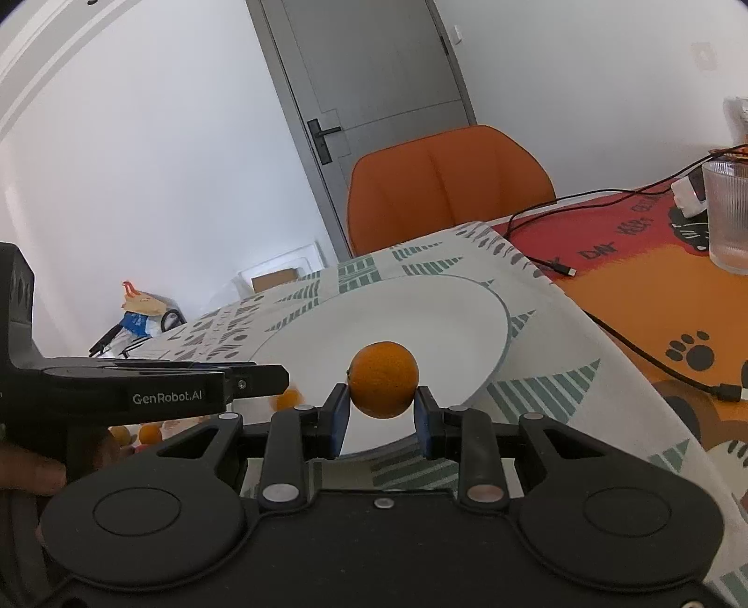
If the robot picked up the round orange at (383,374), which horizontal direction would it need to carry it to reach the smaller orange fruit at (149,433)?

left

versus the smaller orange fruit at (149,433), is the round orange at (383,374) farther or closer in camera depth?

closer

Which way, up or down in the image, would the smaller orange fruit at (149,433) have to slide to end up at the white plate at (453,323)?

up

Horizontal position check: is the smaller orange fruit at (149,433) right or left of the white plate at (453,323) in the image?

left

